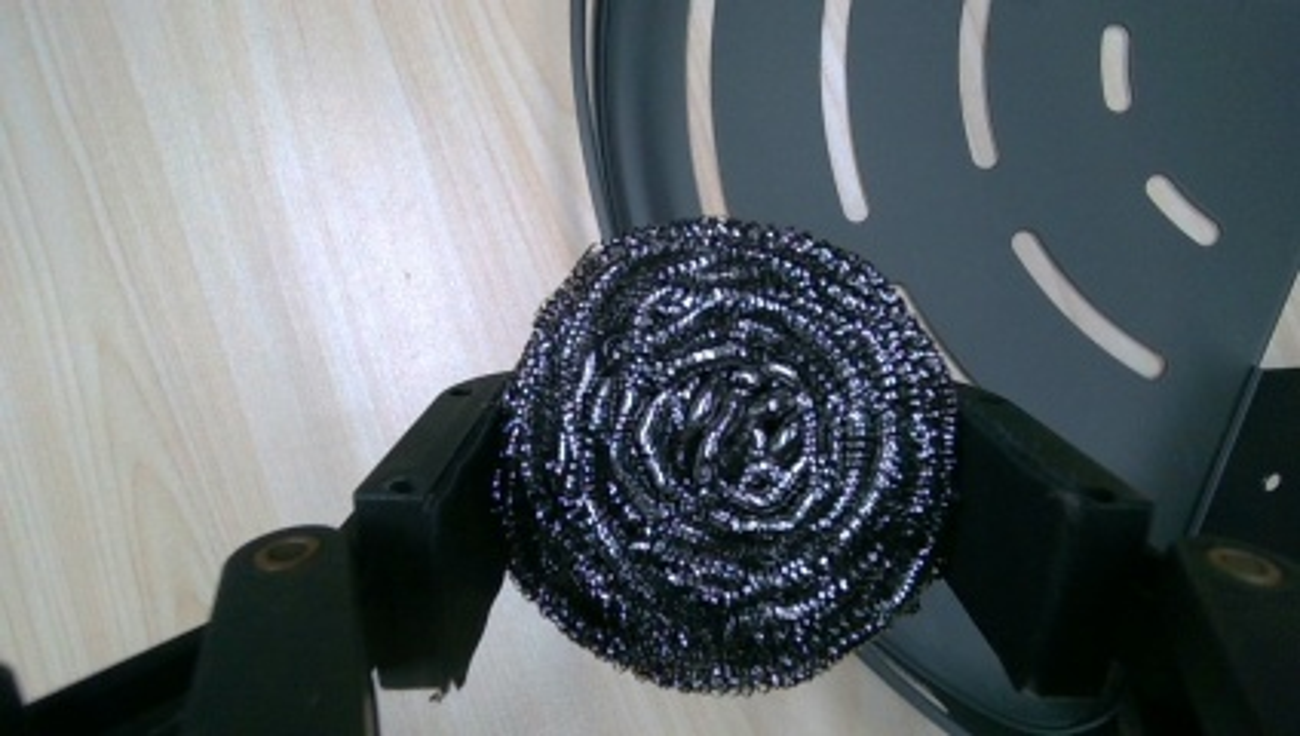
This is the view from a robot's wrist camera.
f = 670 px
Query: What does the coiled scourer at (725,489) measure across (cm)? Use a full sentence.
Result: To fit around the coiled scourer at (725,489), the fingers should spread 5.5 cm.
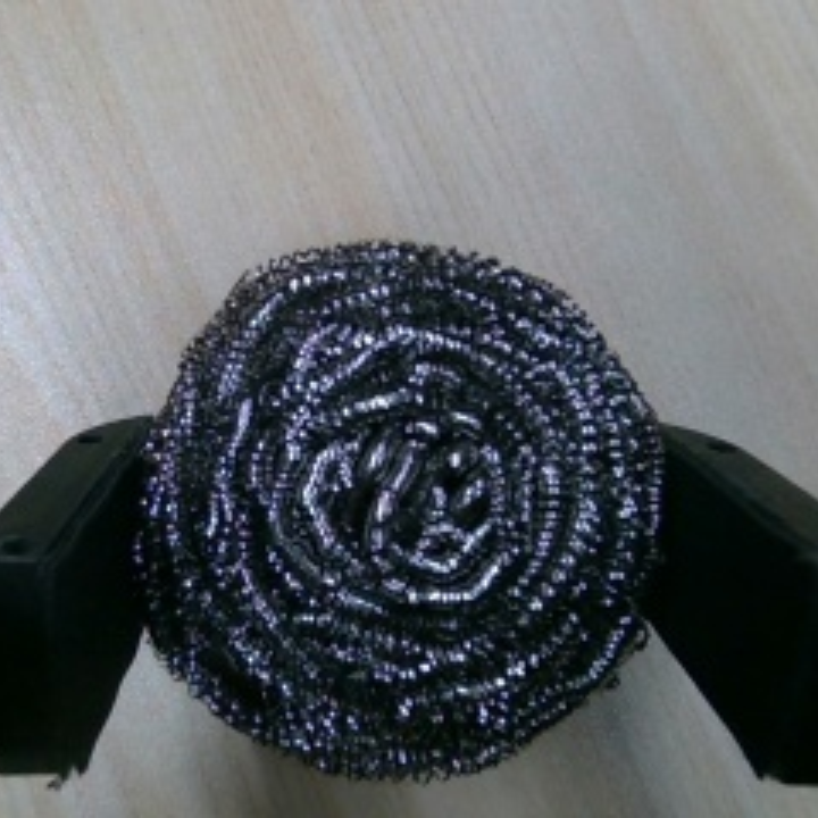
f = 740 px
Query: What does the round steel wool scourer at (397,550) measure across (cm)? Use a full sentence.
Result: To fit around the round steel wool scourer at (397,550), the fingers should spread 5.2 cm.
